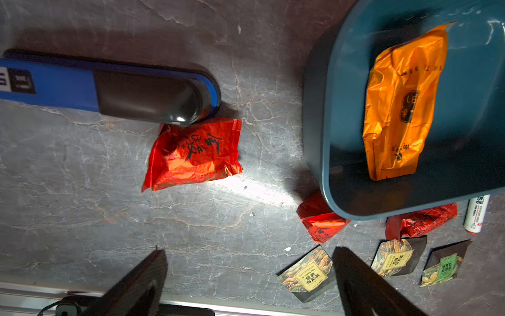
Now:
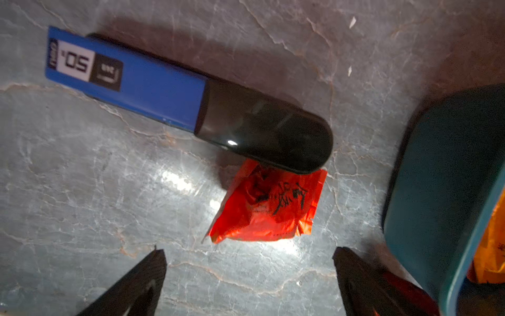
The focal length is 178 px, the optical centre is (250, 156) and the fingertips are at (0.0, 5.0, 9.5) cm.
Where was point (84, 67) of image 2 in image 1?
[4, 81]
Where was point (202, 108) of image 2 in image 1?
[98, 91]
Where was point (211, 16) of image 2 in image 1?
[103, 9]
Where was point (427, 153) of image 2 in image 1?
[309, 86]
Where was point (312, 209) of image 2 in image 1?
[233, 152]
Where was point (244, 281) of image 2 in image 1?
[208, 222]
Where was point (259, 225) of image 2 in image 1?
[178, 169]
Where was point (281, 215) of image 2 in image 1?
[196, 159]
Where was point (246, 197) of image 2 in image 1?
[162, 151]
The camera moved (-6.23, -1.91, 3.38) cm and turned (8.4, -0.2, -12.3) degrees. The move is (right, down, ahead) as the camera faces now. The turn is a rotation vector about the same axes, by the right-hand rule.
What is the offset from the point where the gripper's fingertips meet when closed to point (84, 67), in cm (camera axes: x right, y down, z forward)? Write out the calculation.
Match in image 1: (4, 81)
Lens distortion: small
Corrected for the turn = (4, 81) rotated by (-8.4, 0.2, 12.3) degrees = (40, 64)
Parallax in x = 40 - 84 = -44 px
Pixels from centre = 40 - 250 = -210 px
Depth = (focal length * move right - pixels from centre * move ahead) / parallax = (178 * (-6.23) - (-210) * 3.38) / (-44) = (-1108.94 - (-709.8)) / (-44) = -399.14 / (-44) = 9.1 cm
Right of the camera: about -8.5 cm
Down from the camera: about -4.3 cm
Offset = (right, down, depth) - fingertips = (-8.5, -4.3, 9.1) - (0.0, 5.0, 9.5) = (-8.5, -9.3, -0.4) cm
Between the fingers? no
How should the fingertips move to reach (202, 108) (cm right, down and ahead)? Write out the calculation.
Match in image 1: (98, 91)
Lens distortion: small
Corrected for the turn = (98, 91) rotated by (-8.4, 0.2, 12.3) degrees = (121, 91)
Parallax in x = 121 - 202 = -81 px
Pixels from centre = 121 - 250 = -129 px
Depth = (focal length * move right - pixels from centre * move ahead) / parallax = (178 * (-6.23) - (-129) * 3.38) / (-81) = (-1108.94 - (-436.02)) / (-81) = -672.92 / (-81) = 8.3 cm
Right of the camera: about -2.3 cm
Down from the camera: about -2.1 cm
Offset = (right, down, depth) - fingertips = (-2.3, -2.1, 8.3) - (0.0, 5.0, 9.5) = (-2.3, -7.1, -1.2) cm
Between the fingers? no
